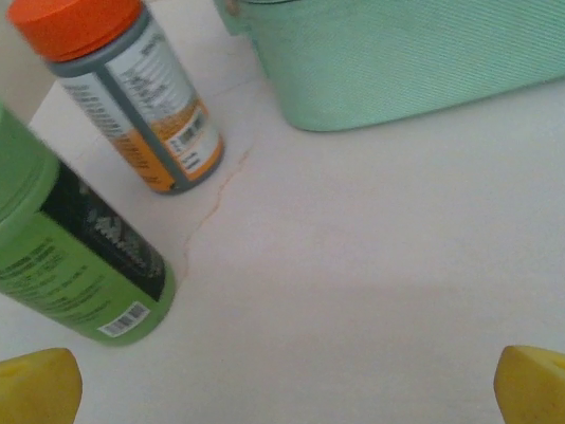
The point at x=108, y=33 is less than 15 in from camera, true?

yep

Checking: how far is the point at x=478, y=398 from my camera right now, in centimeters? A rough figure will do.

14 cm

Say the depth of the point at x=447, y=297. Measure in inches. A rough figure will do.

6 in

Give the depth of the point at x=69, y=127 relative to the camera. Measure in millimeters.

321 mm

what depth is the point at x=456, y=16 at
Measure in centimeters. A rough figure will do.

17 cm

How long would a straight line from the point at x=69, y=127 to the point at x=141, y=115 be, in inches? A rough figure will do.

7 in

